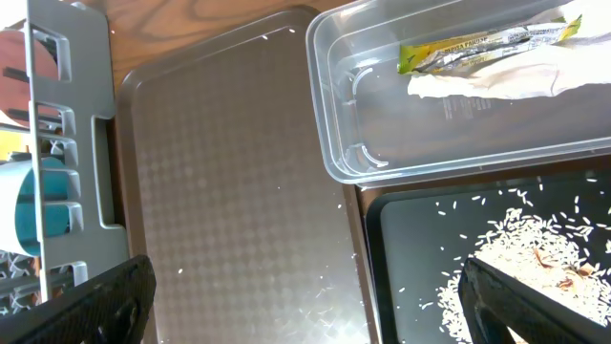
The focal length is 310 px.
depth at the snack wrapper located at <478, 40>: 25 cm.
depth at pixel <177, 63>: 40 cm.
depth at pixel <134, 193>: 41 cm.
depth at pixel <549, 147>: 26 cm.
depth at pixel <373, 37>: 28 cm.
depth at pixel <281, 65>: 35 cm.
